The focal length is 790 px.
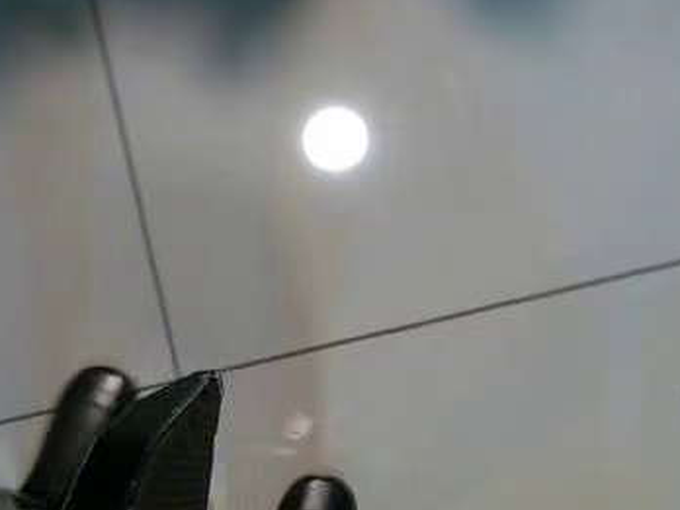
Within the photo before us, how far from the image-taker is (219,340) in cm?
67.2

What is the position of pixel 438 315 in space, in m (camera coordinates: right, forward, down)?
(0.085, 0.669, 0.053)

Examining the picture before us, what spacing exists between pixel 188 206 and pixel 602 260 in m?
0.362

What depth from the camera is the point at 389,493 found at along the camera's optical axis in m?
0.663

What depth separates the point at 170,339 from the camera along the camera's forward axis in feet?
2.216

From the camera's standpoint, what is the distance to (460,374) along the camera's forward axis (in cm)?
66.4

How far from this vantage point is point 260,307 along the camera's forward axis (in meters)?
0.675

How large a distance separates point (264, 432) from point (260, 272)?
136 millimetres

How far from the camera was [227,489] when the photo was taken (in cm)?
66.2

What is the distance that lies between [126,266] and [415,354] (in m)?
0.258

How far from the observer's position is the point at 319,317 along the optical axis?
0.670 meters

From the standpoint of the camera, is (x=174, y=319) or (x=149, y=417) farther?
(x=174, y=319)

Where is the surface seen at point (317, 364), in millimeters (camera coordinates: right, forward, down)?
(-19, 665, 93)

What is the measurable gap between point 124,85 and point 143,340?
223 millimetres

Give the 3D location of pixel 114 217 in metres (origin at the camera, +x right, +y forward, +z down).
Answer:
(-0.193, 0.691, -0.031)

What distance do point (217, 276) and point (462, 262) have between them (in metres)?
0.209

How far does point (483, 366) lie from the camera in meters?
0.665

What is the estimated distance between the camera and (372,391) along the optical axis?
66.3 cm

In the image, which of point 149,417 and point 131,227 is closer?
point 149,417

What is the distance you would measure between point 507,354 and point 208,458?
587 mm
